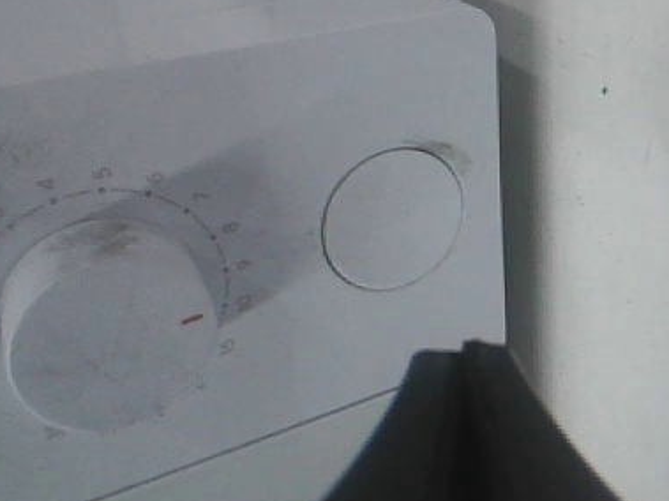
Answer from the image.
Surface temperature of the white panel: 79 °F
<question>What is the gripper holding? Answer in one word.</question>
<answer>Nothing</answer>
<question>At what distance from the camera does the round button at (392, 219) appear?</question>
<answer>Its depth is about 20.5cm.</answer>
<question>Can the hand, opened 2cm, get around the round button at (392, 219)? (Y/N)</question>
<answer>N.</answer>
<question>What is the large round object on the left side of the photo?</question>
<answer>A white dial knob</answer>
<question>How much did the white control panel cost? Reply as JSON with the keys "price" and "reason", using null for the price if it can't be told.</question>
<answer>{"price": null, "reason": "The photo does not show what the panel cost."}</answer>
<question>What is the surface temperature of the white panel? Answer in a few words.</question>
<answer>79 °F</answer>
